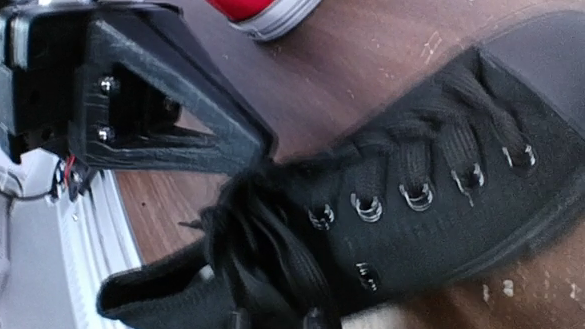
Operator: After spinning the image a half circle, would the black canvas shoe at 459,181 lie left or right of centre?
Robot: Left.
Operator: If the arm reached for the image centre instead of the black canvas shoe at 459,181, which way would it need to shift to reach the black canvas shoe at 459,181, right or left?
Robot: Right.
